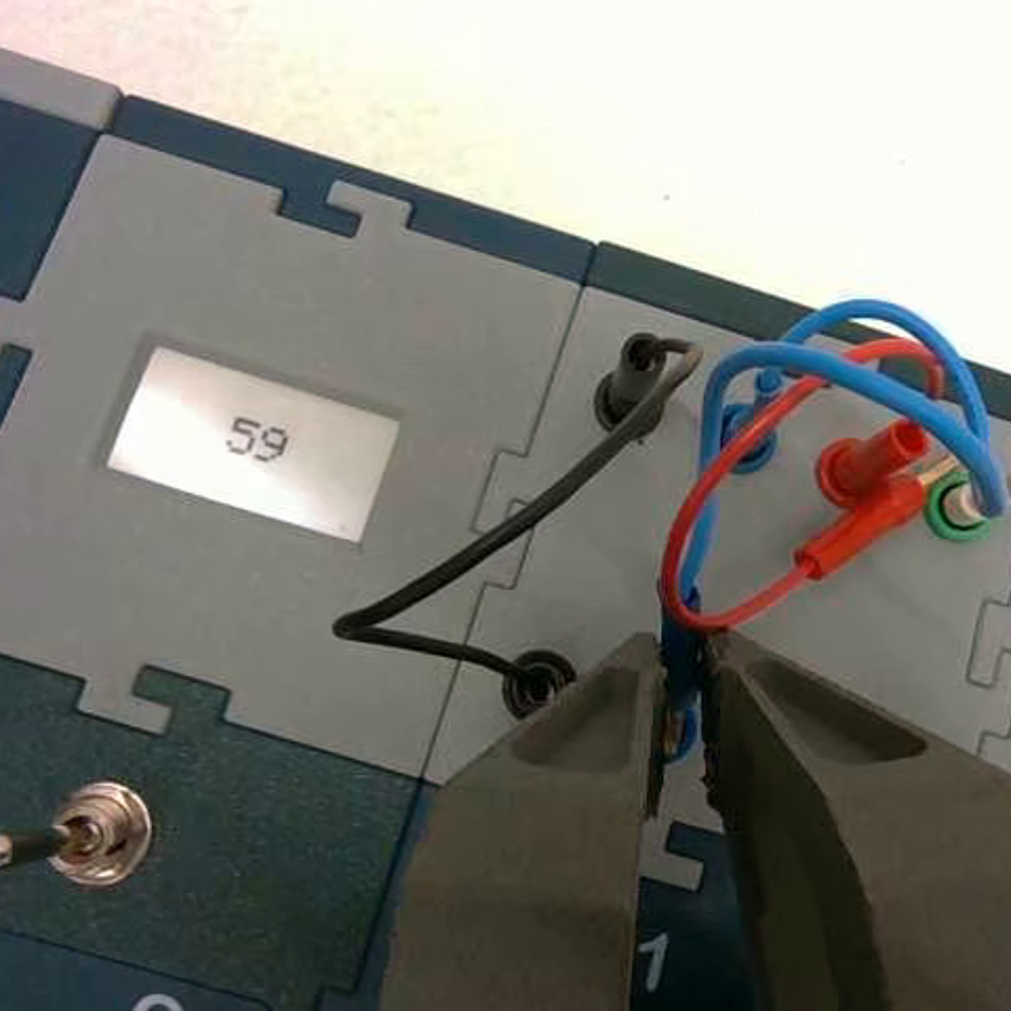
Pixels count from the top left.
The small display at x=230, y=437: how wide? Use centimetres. approximately 2.5 centimetres
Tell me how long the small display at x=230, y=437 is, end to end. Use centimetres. approximately 5.0 centimetres
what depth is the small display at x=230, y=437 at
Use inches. approximately 6.7 inches
